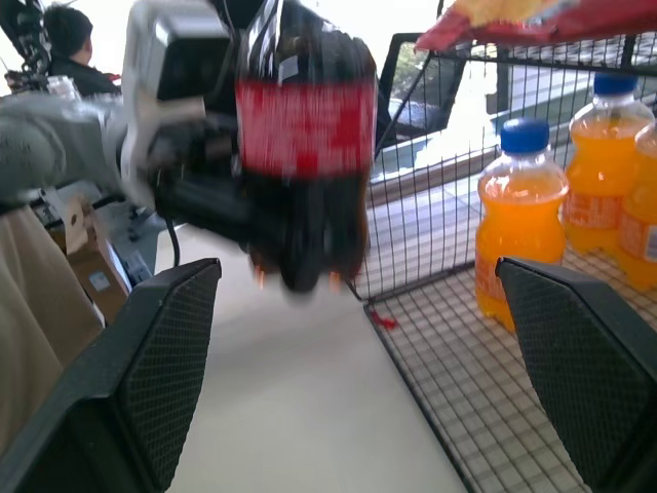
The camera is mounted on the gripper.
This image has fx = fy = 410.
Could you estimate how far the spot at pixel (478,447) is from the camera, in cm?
25.3 centimetres.

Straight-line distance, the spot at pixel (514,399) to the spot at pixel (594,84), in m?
0.251 metres.

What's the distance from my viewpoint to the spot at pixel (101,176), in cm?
30.1 centimetres.

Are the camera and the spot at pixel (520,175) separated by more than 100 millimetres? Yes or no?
Yes.

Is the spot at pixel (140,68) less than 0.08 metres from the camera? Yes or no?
No.

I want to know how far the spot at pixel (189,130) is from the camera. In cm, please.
22.5 centimetres.

